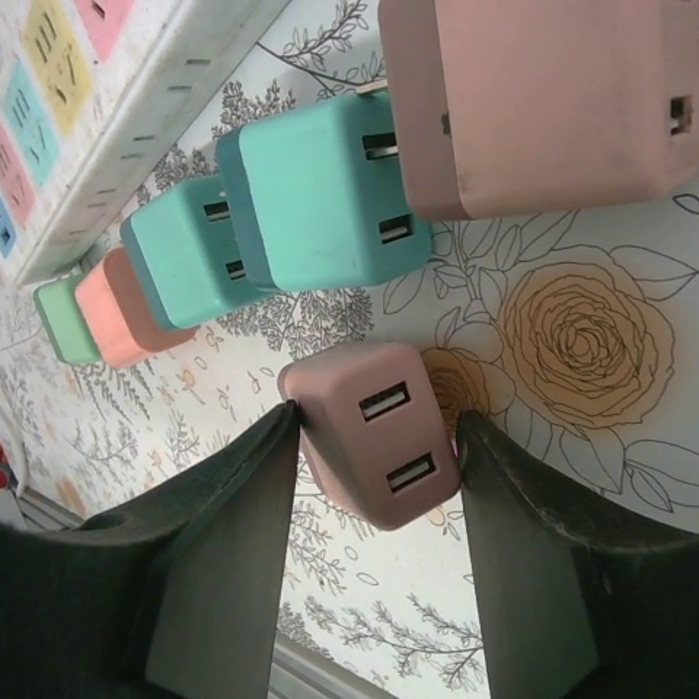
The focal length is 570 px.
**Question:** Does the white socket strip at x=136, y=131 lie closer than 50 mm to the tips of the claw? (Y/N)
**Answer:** N

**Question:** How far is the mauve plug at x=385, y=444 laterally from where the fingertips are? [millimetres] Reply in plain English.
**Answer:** 2 mm right, approximately.

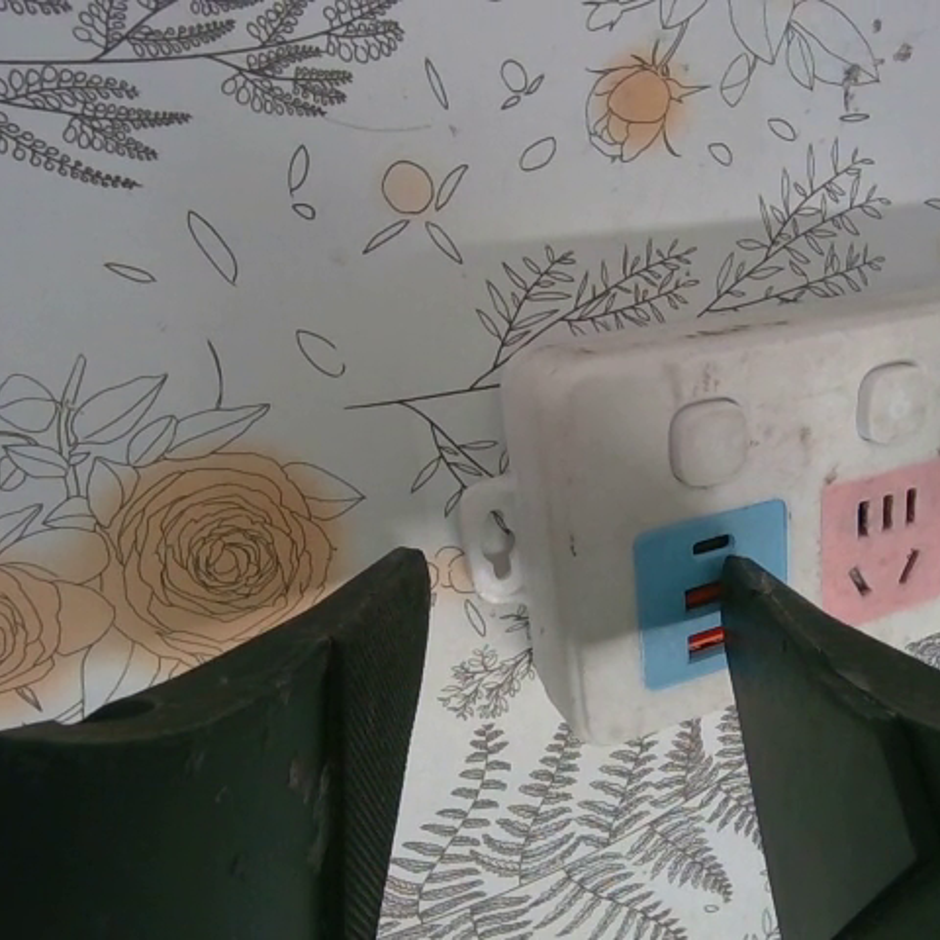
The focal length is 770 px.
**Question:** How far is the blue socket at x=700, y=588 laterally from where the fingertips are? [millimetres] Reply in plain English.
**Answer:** 25 mm right, approximately.

